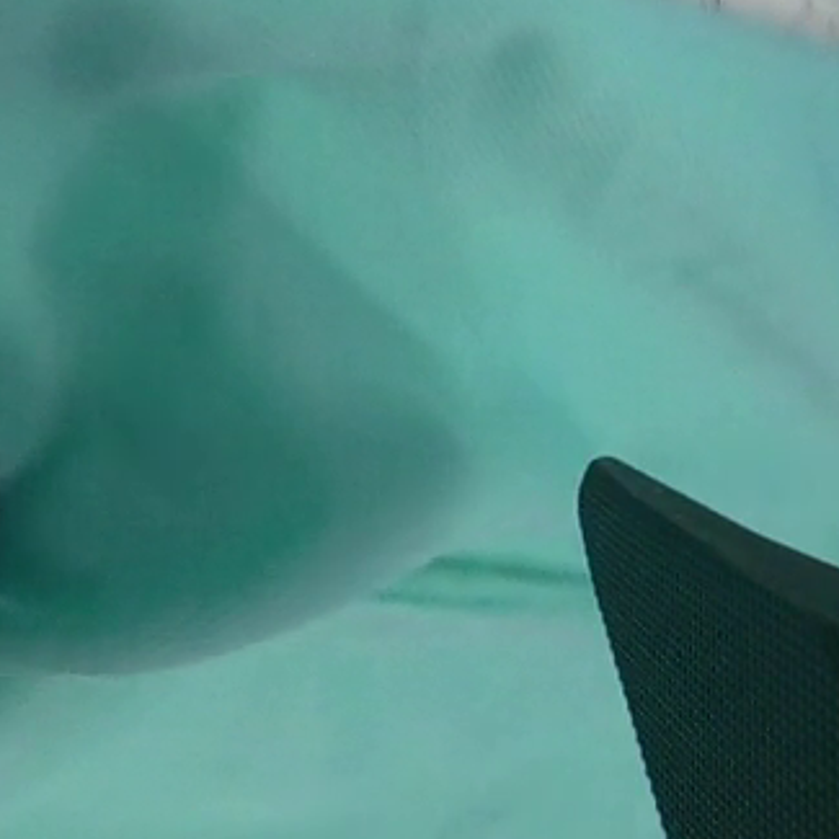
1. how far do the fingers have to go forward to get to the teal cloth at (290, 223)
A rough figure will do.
Still 1in.
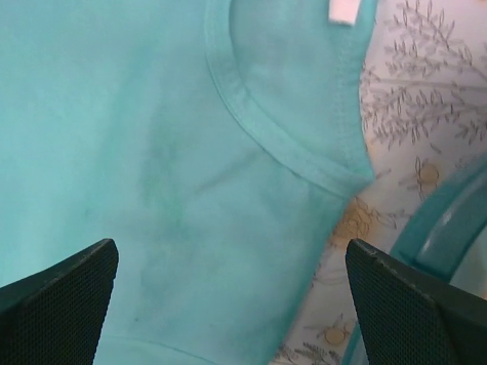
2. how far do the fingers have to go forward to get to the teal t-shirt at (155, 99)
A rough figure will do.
Still 4in.
